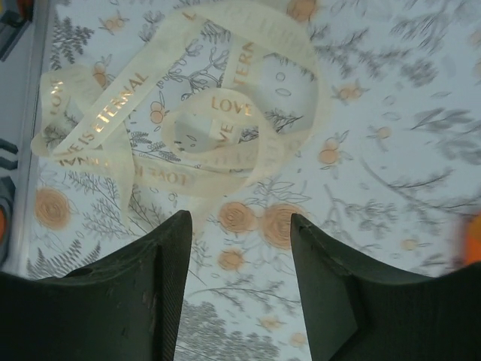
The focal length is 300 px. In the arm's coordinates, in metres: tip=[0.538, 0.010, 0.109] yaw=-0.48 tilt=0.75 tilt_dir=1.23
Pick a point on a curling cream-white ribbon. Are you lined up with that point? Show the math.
Curling cream-white ribbon: at (188, 128)
Where the gripper would land, going straight down: (256, 190)
Error right in the image ≈ -0.054 m
Error up in the image ≈ 0.051 m
Image right, in the arm's axes = (cos(yaw), sin(yaw)) = (cos(-0.48), sin(-0.48)) = (0.887, -0.462)
Image up, in the arm's axes = (-sin(yaw), cos(yaw)) = (0.462, 0.887)
Move = error right × image right + error up × image up = -0.054 × (0.887, -0.462) + 0.051 × (0.462, 0.887) = (-0.024, 0.070) m
Target = tip + move = (0.538, 0.010) + (-0.024, 0.070) = (0.514, 0.080) m
Distance to move = √((-0.024)² + 0.070²) = 0.074 m
Lined up (within 0.02 m)? 0.074 ≥ 0.02, so no
